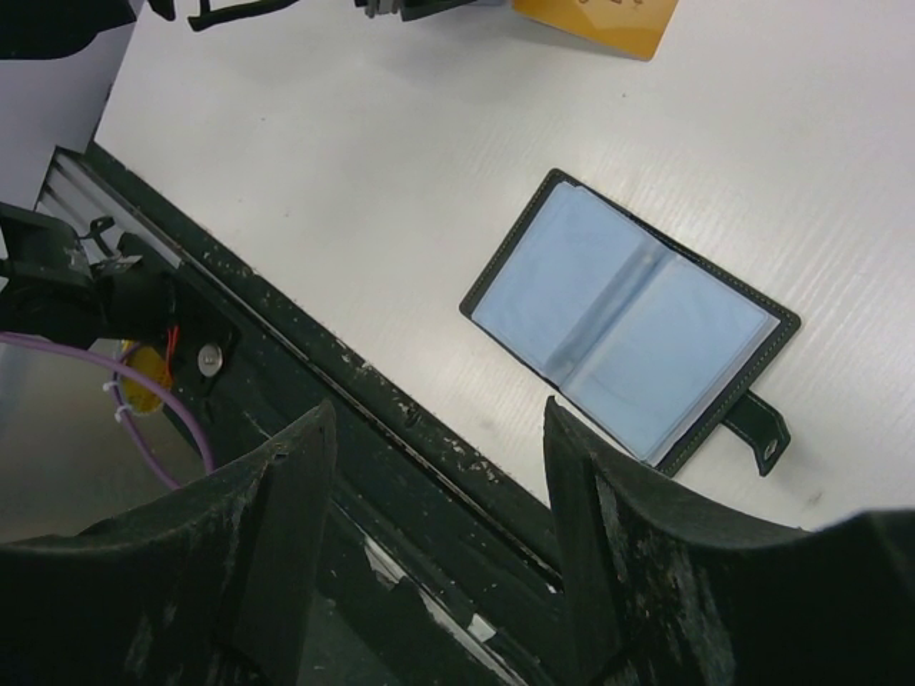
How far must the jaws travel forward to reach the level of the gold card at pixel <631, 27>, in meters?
Approx. 0.260 meters
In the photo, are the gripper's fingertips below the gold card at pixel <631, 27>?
Yep
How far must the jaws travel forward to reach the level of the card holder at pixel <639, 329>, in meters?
Approx. 0.116 meters
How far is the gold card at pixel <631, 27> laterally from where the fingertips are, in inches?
Right 4.1 inches
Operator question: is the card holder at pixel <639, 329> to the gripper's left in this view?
Nope
